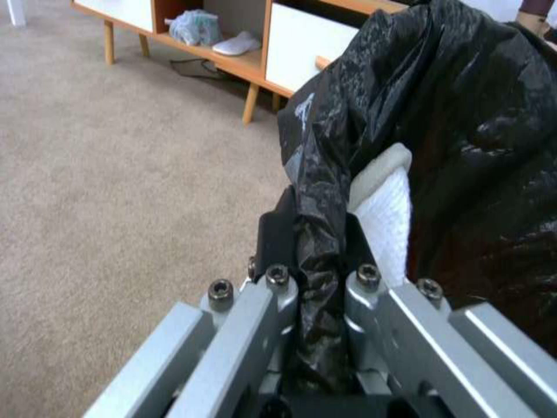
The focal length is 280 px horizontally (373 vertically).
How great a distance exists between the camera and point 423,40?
14.4 cm

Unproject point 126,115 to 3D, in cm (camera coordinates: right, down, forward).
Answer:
(-53.5, -24.9, 100.2)

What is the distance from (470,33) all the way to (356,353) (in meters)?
0.142

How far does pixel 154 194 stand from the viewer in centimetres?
74.0

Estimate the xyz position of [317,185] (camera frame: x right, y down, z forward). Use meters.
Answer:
(0.016, -0.007, 0.113)

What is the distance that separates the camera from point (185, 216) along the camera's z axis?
706 millimetres

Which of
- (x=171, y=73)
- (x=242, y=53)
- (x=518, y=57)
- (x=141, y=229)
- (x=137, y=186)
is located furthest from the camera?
(x=171, y=73)

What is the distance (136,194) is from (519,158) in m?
0.757

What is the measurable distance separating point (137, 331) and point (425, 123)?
50.6 cm

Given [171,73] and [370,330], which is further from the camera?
[171,73]

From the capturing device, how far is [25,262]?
0.544m

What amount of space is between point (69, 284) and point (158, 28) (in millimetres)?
848

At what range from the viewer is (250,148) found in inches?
38.60

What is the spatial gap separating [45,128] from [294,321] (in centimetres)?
107.0

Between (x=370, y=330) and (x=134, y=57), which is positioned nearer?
(x=370, y=330)

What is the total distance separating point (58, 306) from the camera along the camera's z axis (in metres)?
0.496

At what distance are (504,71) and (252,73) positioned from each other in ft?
2.942

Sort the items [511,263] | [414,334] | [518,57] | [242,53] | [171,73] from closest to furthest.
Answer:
[414,334]
[518,57]
[511,263]
[242,53]
[171,73]

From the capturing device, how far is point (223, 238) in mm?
675

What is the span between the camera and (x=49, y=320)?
18.82 inches

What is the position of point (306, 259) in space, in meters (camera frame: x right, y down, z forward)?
(0.011, 0.014, 0.103)

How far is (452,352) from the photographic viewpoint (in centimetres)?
6.6

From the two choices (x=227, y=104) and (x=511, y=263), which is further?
(x=227, y=104)
